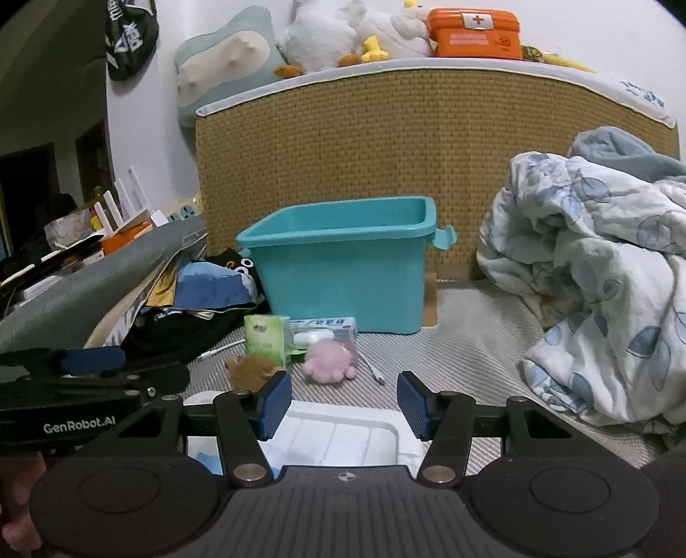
point (440, 267)/point (401, 274) farther from lens = Point (440, 267).
nearer item, point (252, 176) vs point (396, 272) = Point (396, 272).
foreground pick, point (260, 39) vs point (557, 266) = Point (557, 266).
depth at point (315, 228) = 21.2 inches.
